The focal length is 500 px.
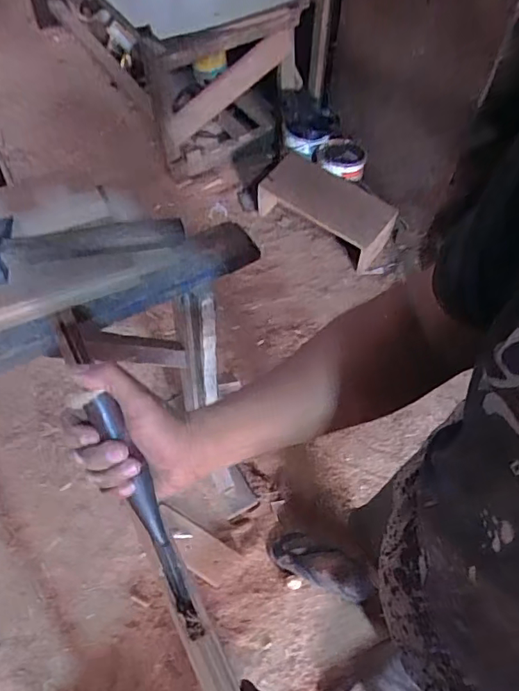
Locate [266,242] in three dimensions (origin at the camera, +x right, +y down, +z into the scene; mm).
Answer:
(28, -360, 1902)

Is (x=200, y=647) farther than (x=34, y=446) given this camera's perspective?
No

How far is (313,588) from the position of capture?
1242 millimetres

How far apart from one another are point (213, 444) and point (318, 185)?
1.572 meters

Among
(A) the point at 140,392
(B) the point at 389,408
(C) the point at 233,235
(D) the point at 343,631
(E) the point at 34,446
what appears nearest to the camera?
(A) the point at 140,392

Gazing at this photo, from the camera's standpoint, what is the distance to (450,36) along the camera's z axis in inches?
52.20

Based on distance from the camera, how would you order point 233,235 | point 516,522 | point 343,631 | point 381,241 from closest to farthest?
point 516,522, point 233,235, point 343,631, point 381,241

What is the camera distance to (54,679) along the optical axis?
3.669 feet

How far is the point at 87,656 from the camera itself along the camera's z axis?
46.03 inches

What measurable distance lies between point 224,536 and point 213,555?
0.059 meters

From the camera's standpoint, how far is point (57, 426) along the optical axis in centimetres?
150.0

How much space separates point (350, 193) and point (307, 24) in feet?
1.612

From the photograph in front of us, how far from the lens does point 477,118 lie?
1.348 metres

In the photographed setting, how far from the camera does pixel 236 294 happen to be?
1752 mm

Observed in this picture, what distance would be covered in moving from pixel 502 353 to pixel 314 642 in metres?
1.154

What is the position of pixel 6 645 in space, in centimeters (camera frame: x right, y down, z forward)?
(-60.5, 71.9, 113.7)

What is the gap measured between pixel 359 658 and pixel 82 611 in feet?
2.312

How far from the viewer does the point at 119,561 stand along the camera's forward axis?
1.266 meters

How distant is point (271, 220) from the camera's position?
1.915m

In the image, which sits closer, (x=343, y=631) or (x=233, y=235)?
(x=233, y=235)

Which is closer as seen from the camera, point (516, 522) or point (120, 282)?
point (516, 522)

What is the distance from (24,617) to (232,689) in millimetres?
1023

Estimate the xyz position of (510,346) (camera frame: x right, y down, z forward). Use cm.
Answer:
(13.5, 0.2, 26.8)
